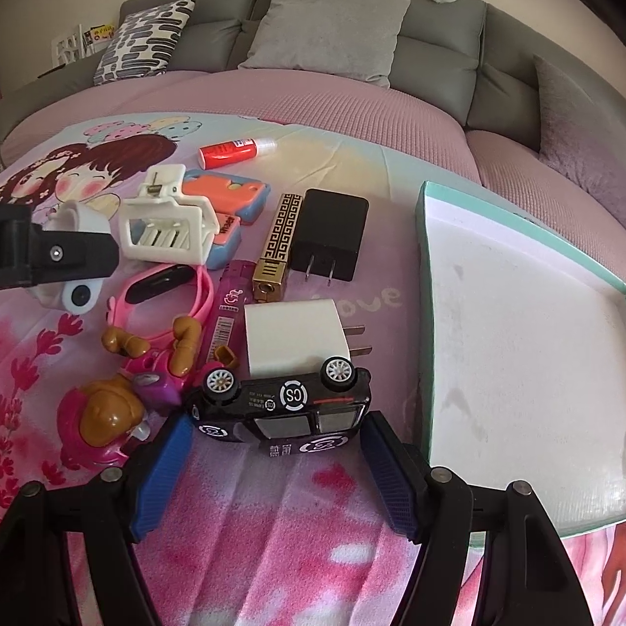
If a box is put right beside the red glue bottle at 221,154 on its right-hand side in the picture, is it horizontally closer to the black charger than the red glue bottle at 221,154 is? Yes.
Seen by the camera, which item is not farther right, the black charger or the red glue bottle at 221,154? The red glue bottle.
